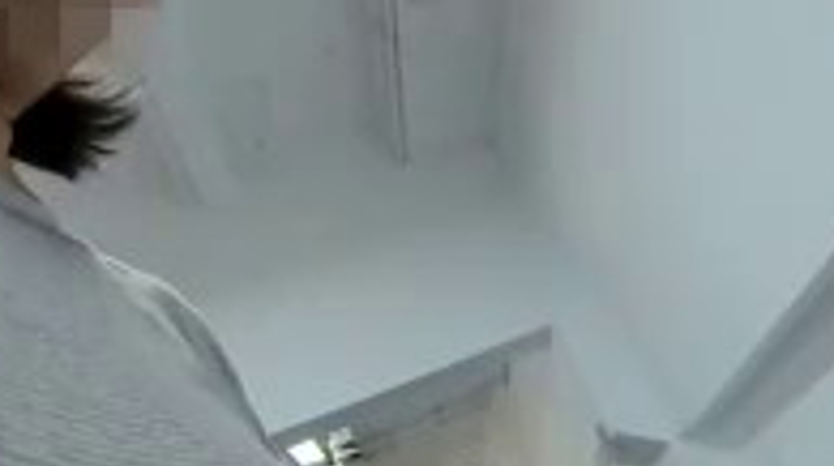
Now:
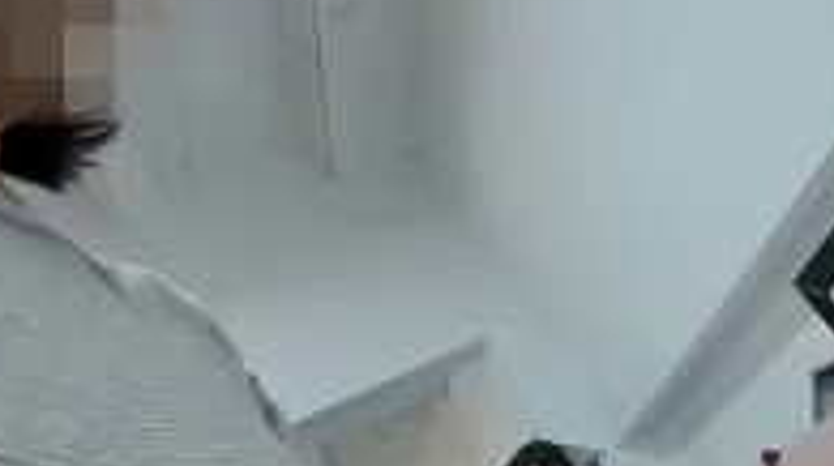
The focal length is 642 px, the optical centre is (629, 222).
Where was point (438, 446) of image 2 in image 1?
[495, 433]
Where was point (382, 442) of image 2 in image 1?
[441, 425]
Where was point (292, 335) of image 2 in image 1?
[352, 319]
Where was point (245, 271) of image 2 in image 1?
[316, 251]
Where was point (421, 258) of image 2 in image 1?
[490, 244]
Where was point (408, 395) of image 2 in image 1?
[468, 380]
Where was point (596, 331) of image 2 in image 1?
[665, 321]
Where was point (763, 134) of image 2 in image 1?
out of view
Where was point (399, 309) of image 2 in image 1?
[468, 294]
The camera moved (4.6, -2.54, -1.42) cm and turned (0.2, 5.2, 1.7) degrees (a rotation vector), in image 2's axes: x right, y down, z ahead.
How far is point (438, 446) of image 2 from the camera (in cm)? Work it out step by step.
In image 1: (495, 433)
Lens distortion: too large to triangulate
Estimated depth ~ 360.5 cm
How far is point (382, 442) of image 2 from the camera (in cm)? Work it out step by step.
In image 1: (441, 425)
Lens distortion: too large to triangulate
Estimated depth ~ 353.6 cm
